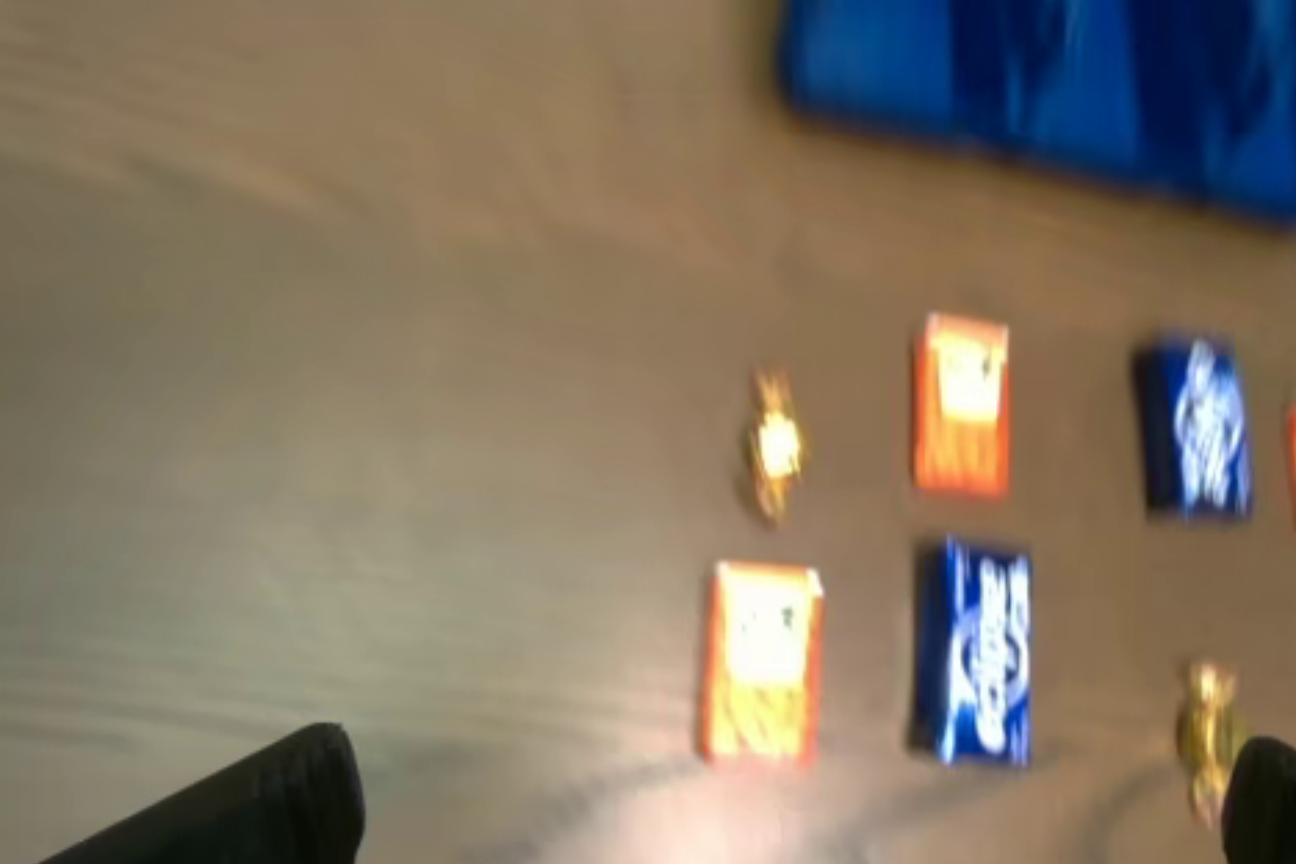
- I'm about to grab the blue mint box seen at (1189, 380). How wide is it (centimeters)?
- ~4.4 cm
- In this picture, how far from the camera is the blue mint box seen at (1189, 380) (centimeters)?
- ~39.5 cm
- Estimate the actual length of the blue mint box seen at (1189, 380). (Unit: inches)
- ~3.1 in
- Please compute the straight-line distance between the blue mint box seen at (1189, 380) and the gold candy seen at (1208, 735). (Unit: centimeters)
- ~15.1 cm
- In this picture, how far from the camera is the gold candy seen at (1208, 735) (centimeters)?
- ~37.1 cm
